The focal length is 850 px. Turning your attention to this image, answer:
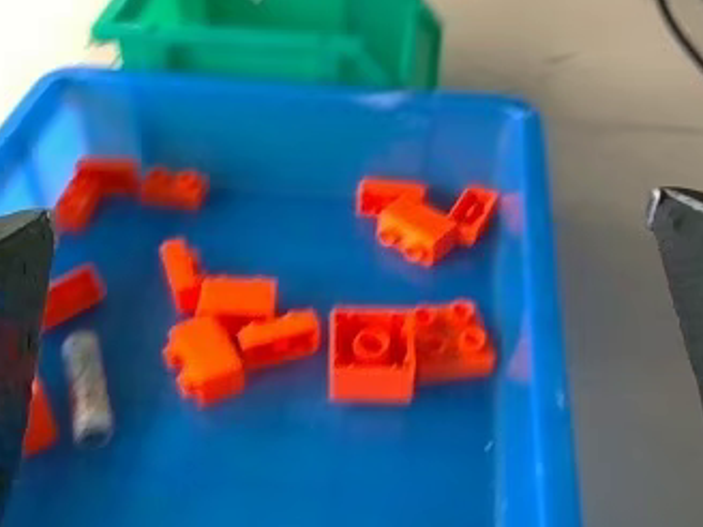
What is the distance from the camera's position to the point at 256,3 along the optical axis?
464 millimetres

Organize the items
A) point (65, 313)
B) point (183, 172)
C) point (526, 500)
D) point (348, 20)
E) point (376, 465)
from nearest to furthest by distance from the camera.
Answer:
point (526, 500) → point (376, 465) → point (65, 313) → point (183, 172) → point (348, 20)

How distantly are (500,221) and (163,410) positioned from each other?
0.159 metres

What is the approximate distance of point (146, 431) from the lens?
301 millimetres

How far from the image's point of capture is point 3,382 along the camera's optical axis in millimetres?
81

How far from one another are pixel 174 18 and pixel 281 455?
274 mm

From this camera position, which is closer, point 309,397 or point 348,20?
point 309,397

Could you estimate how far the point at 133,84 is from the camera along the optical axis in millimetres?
366

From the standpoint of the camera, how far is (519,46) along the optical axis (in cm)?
50.6

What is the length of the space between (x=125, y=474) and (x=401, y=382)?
3.92 inches

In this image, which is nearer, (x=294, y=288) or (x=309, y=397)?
(x=309, y=397)

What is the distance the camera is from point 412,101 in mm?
356

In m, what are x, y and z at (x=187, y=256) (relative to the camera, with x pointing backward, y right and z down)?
(-0.342, -0.067, -0.003)

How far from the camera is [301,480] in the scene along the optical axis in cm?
28.8

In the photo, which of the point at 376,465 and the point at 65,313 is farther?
the point at 65,313

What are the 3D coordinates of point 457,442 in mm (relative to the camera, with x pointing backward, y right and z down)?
(-299, 36, 61)

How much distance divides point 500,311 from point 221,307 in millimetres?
107

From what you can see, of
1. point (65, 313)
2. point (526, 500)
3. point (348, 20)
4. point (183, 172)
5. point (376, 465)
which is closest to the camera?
point (526, 500)

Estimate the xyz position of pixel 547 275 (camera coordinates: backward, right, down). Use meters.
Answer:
(-0.286, 0.064, 0.004)

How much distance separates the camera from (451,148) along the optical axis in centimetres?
36.9

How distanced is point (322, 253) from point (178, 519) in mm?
131

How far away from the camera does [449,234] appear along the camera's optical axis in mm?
355

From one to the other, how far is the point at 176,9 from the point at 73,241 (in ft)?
0.543
